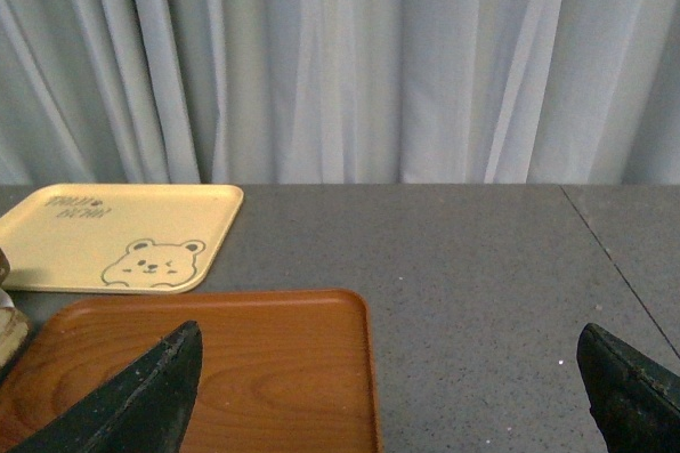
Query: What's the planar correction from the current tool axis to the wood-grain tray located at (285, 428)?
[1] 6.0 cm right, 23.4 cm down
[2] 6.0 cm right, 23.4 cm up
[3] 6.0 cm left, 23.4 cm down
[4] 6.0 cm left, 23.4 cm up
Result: 3
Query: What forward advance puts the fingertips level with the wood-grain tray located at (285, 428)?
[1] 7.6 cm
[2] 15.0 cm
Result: 2
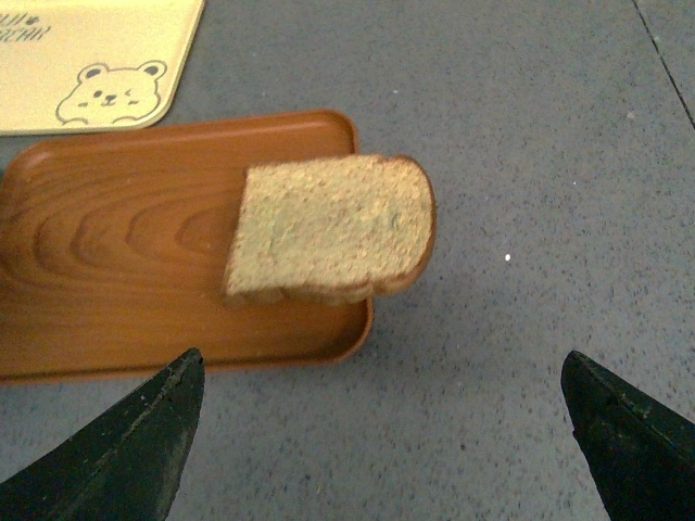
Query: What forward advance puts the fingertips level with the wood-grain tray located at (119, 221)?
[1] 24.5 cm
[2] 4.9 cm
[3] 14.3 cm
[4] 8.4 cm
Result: 1
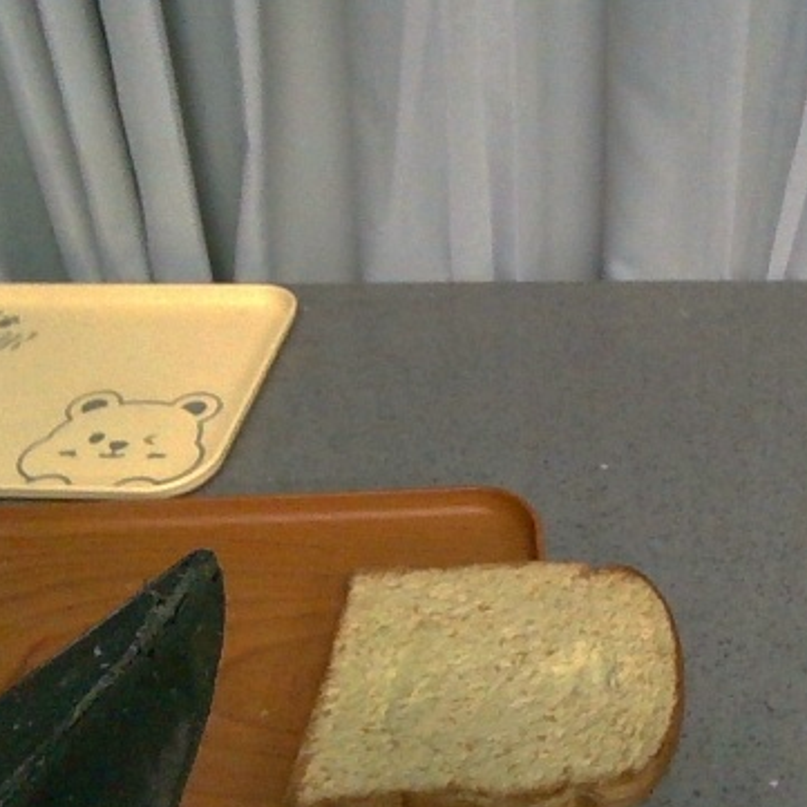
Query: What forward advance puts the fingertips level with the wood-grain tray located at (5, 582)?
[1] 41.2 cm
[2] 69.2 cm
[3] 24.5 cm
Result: 3
